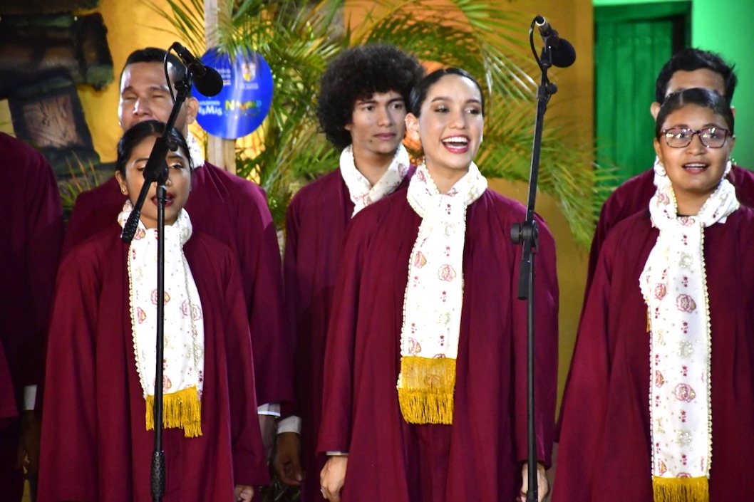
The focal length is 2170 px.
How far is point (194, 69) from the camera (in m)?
6.82
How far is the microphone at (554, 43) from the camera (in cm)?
598.4
